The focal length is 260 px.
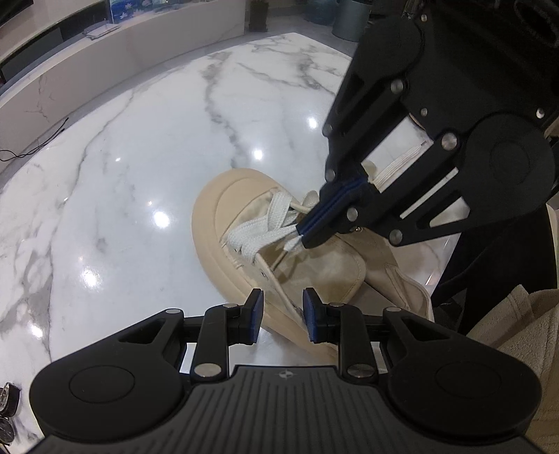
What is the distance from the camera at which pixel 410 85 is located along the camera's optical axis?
0.098m

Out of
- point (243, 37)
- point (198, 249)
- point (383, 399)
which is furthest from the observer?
point (243, 37)

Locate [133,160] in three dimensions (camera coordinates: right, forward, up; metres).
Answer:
(-0.198, 0.293, 0.095)

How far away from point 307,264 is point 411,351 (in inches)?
5.37

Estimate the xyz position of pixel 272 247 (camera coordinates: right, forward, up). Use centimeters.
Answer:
(-0.8, 18.0, -1.0)

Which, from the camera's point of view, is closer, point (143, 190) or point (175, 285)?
point (175, 285)

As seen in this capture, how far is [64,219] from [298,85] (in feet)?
1.392

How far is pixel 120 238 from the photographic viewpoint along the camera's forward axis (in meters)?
0.244

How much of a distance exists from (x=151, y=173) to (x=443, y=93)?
1.011ft

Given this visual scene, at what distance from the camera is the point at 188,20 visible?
0.996 m

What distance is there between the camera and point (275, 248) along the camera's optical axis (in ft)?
0.595

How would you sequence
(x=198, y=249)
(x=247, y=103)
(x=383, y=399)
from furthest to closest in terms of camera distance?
1. (x=247, y=103)
2. (x=198, y=249)
3. (x=383, y=399)

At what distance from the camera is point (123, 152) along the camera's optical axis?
29.8 cm

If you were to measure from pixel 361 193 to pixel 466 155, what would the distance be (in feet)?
0.191

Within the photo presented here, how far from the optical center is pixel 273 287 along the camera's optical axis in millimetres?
173

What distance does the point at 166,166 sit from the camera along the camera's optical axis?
0.294m

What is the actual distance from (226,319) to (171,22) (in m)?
1.522

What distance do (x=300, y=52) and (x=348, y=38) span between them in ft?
5.106

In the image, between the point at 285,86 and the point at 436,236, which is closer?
the point at 436,236

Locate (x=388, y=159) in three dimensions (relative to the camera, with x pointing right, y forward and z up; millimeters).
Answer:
(151, 346, 105)

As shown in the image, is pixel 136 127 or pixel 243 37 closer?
pixel 136 127

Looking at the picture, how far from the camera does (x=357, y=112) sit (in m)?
0.126

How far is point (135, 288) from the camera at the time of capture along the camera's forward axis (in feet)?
0.736
